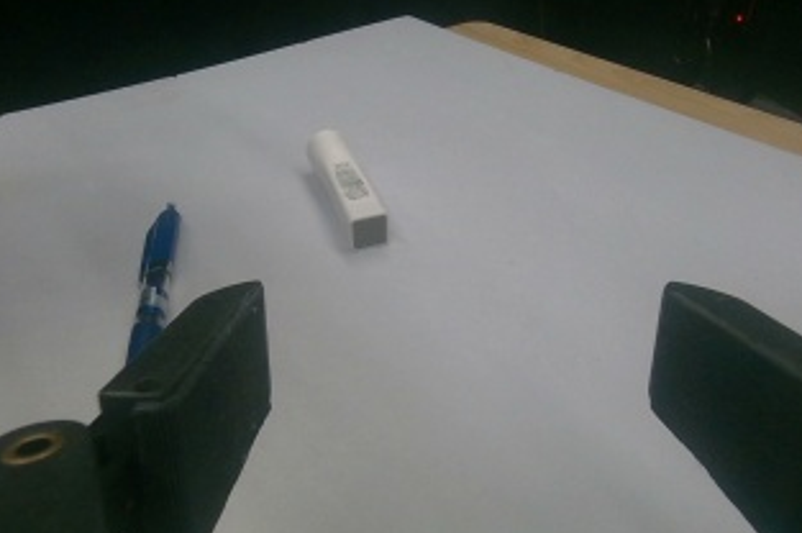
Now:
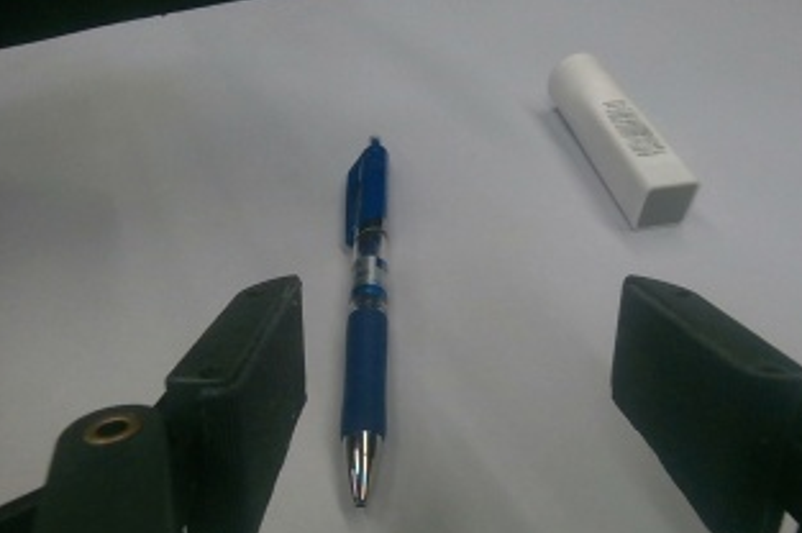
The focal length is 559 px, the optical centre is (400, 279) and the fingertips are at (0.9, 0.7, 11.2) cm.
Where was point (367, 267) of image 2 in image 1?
[150, 294]
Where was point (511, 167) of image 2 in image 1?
[274, 216]
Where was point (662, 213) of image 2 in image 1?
[369, 238]
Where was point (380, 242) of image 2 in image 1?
[164, 278]
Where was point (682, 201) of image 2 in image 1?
[381, 227]
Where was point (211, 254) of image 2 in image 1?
[34, 303]
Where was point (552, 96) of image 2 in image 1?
[310, 160]
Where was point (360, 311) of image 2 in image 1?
[140, 323]
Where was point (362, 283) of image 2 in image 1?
[145, 305]
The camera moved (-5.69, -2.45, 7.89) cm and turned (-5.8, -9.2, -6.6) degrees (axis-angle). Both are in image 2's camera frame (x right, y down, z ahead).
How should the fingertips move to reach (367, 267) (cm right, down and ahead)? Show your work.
Same point in image 1: (150, 294)
Lens distortion: small
With the camera's turn undone = (150, 294) rotated by (5.8, 9.2, 6.6) degrees = (253, 216)
Parallax in x = 253 - 367 = -114 px
Pixels from centre = 253 - 400 = -147 px
Depth = (focal length * move right - pixels from centre * move ahead) / parallax = (559 * (-5.69) - (-147) * 7.89) / (-114) = (-3180.71 - (-1159.83)) / (-114) = -2020.88 / (-114) = 17.7 cm
Right of the camera = (x - centre x) * depth / focal length = (367 - 400) * 17.7 / 559 = -1.0 cm
Down from the camera = (y - centre y) * depth / focal length = (267 - 279) * 17.7 / 559 = -0.4 cm
From the fingertips = (right, down, depth) - fingertips = (-1.0, -0.4, 17.7) - (0.9, 0.7, 11.2) = (-1.9, -1.1, 6.5) cm
Would closing now pinch that exact spot? no
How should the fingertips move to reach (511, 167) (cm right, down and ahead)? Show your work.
Same point in image 1: (274, 216)
Lens distortion: small
With the camera's turn undone = (274, 216) rotated by (5.8, 9.2, 6.6) degrees = (376, 151)
Parallax in x = 376 - 511 = -135 px
Pixels from centre = 376 - 400 = -24 px
Depth = (focal length * move right - pixels from centre * move ahead) / parallax = (559 * (-5.69) - (-24) * 7.89) / (-135) = (-3180.71 - (-189.36)) / (-135) = -2991.35 / (-135) = 22.2 cm
Right of the camera = (x - centre x) * depth / focal length = (511 - 400) * 22.2 / 559 = 4.4 cm
Down from the camera = (y - centre y) * depth / focal length = (167 - 279) * 22.2 / 559 = -4.4 cm
From the fingertips = (right, down, depth) - fingertips = (4.4, -4.4, 22.2) - (0.9, 0.7, 11.2) = (3.5, -5.1, 11.0) cm
Would closing now pinch that exact spot? no
